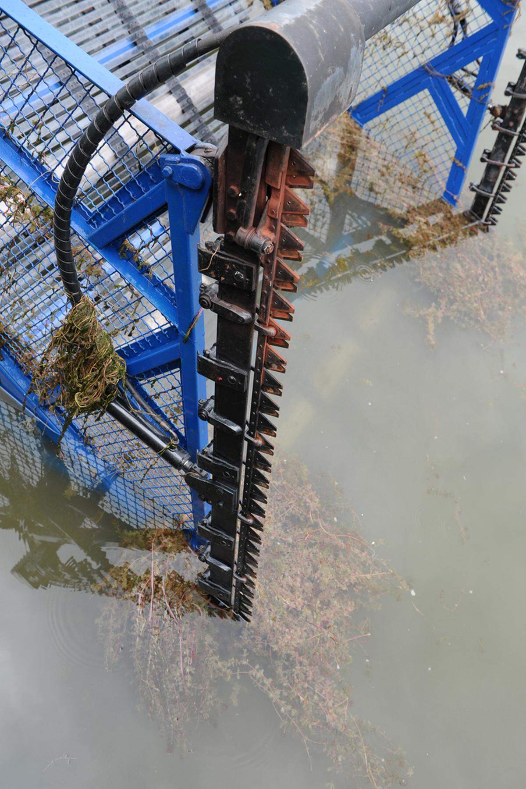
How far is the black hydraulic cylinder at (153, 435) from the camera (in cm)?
237.3
